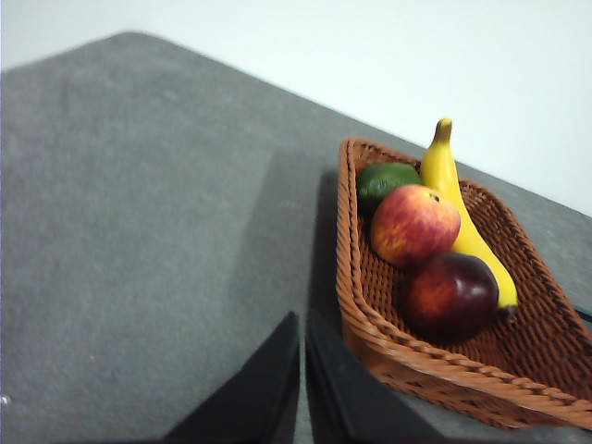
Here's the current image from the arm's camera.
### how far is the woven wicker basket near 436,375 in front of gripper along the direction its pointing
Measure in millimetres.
73

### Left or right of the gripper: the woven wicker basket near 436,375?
right

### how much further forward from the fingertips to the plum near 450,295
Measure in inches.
5.5

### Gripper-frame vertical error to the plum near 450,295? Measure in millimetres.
down by 73

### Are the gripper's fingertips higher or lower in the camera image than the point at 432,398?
Higher

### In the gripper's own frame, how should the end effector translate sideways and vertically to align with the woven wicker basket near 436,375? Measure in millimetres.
right by 68 and down by 80

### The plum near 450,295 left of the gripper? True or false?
False

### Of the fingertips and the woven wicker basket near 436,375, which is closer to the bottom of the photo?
The woven wicker basket near 436,375

